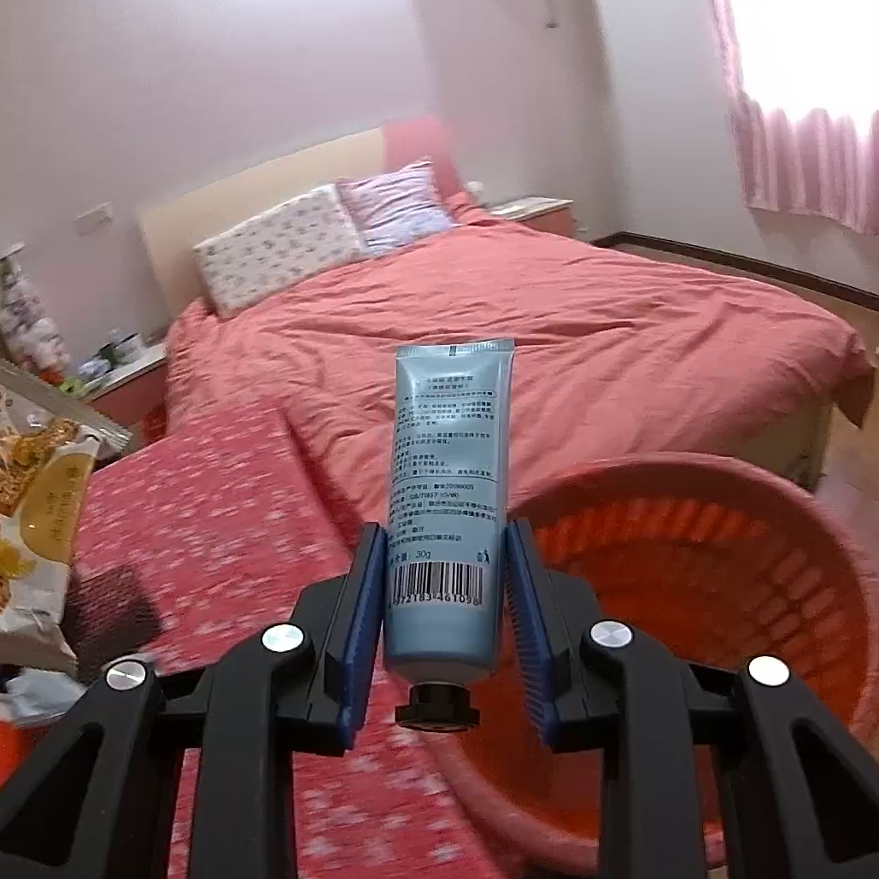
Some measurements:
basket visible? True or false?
true

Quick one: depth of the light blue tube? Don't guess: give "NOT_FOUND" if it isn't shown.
Seen from the camera, the light blue tube lies at a depth of 11.5 cm.

